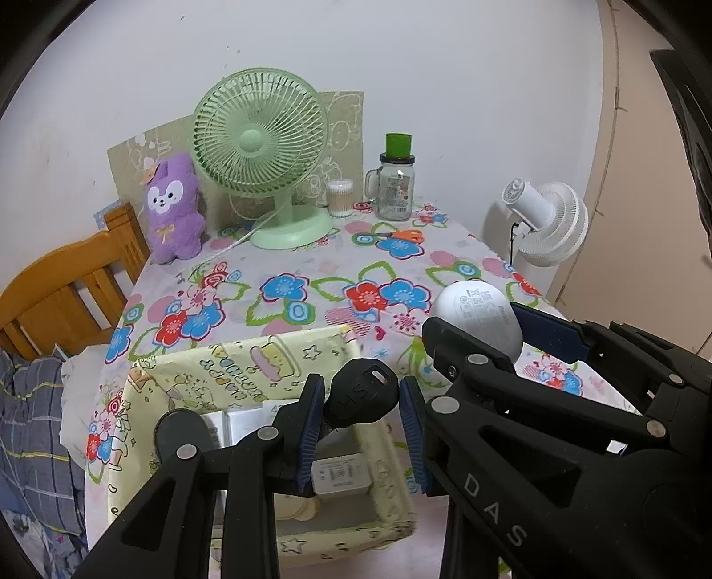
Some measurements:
Of pixel [426, 180] and the black key at [362, 397], which one is farther from the camera? Pixel [426, 180] sits farther back.
How far does the yellow bin at [249, 361] lie from the point of view of this shot? No need to be exact. It's about 20 centimeters away.
What's the depth to pixel [273, 364]? No need to be exact. The camera is 21 centimeters from pixel [273, 364].
Under 100 centimeters from the camera, pixel [338, 256]? Return a boolean. true
please estimate depth for pixel [214, 293]
No need to be exact. The camera is 39 centimeters from pixel [214, 293].
Distance of pixel [442, 116] from the lens? No need to be exact. About 55 centimeters.
How far away from the viewer does pixel [208, 208] sit? No need to be exact. Close to 53 centimeters.
